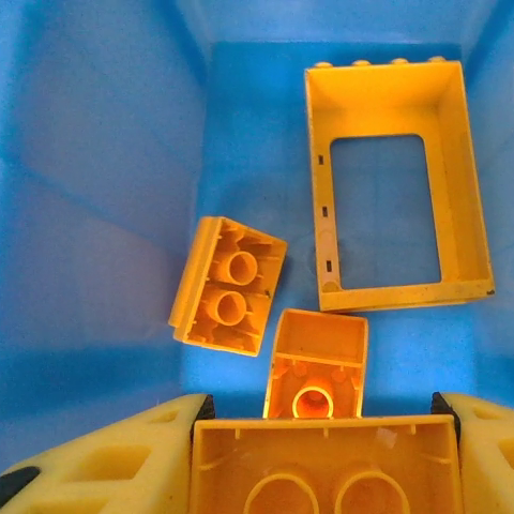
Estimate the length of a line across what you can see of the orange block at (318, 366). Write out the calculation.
Physical span: about 3.1 cm
Endpoints: (272, 362), (365, 372)
Span in the image = sqrt((365 - 272)^2 + (372 - 362)^2) = 94 px
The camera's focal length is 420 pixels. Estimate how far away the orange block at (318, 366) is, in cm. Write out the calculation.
Distance = focal length * physical span / span in the image = 420 * 3.1 / 94 = 13.9 cm
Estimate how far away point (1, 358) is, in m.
0.085
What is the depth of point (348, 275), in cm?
18.6
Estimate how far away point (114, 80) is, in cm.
12.3
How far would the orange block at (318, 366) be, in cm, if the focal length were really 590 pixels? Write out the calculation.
Distance = focal length * physical span / span in the image = 590 * 3.1 / 94 = 19.5 cm
